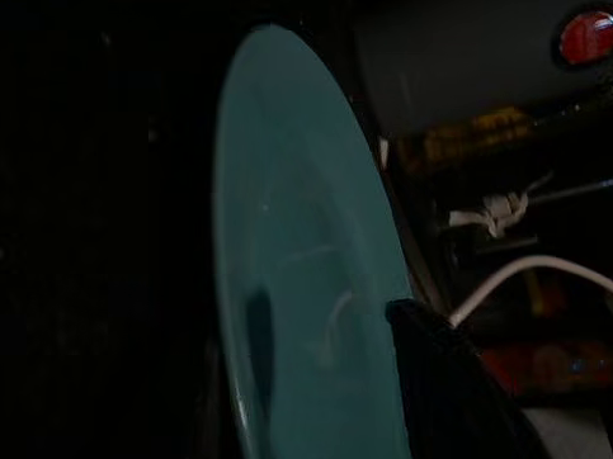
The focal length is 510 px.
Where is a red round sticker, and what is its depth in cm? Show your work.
Location: (590, 37)
Edge pixels: (585, 13), (595, 60)
Span in pixels = sqrt((595 - 585)^2 + (60 - 13)^2) = 48 px
True span ≈ 3.3 cm
Depth = focal length * true span / span in pixels = 510 * 3.3 / 48 = 35.1 cm
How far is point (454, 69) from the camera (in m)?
0.381
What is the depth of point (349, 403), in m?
0.181
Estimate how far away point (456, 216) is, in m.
0.619
